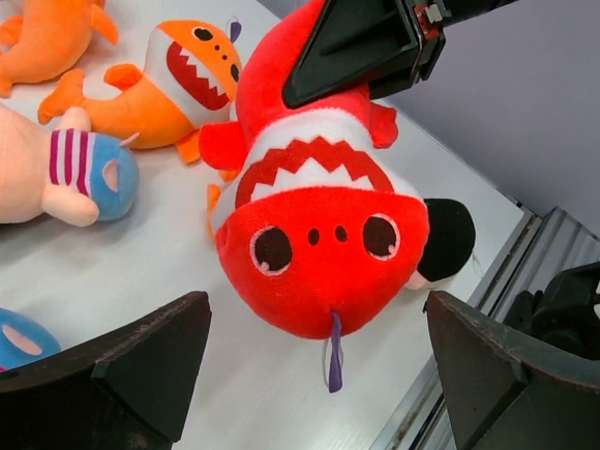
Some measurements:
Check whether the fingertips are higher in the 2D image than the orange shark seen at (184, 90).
No.
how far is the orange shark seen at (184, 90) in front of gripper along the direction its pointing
About 0.33 meters.
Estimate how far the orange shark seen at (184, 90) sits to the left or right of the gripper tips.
Left 0.16 meters.
